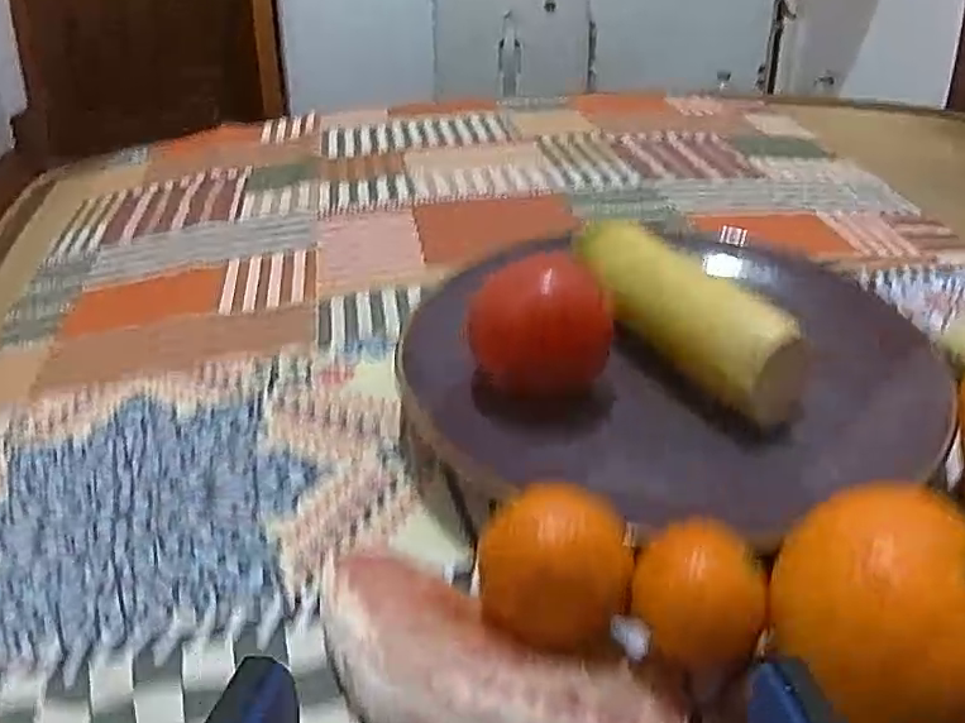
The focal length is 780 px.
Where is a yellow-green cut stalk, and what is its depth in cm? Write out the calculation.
Location: (702, 321)
Edges: (664, 360), (715, 276)
Size in pixels = √((715 − 664)² + (360 − 276)²) = 98 px
Actual size ≈ 3.5 cm
Distance = focal length × actual size ÷ size in pixels = 780 × 3.5 ÷ 98 = 27.9 cm
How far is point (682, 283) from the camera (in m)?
0.27
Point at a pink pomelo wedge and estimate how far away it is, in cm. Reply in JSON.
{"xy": [501, 714], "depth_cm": 15.6}
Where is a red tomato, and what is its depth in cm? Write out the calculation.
Location: (538, 321)
Edges: (467, 339), (612, 315)
Size in pixels = √((612 − 467)² + (339 − 315)²) = 147 px
Actual size ≈ 4.6 cm
Distance = focal length × actual size ÷ size in pixels = 780 × 4.6 ÷ 147 = 24.4 cm
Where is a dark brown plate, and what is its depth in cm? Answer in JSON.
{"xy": [853, 424], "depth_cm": 24.9}
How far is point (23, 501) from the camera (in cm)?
23.7
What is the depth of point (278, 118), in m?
1.85
